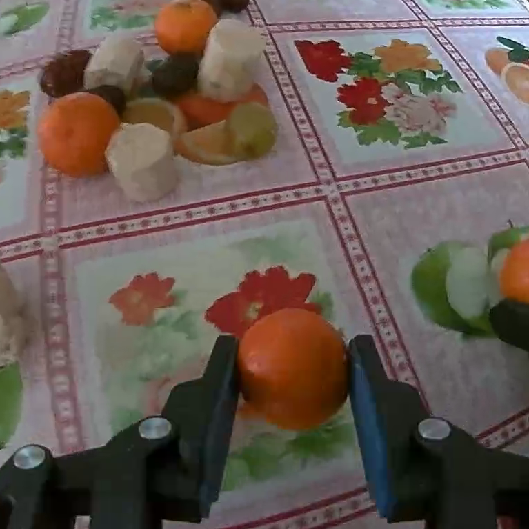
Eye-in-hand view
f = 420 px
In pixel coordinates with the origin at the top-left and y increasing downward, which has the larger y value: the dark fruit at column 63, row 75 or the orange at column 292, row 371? The orange
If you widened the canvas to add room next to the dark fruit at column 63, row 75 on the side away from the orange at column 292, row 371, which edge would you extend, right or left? Left
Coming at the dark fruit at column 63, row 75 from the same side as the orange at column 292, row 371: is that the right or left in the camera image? Right
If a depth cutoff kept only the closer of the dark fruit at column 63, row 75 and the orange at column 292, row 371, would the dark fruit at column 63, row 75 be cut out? Yes
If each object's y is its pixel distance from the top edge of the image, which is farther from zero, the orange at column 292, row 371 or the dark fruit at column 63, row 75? The orange
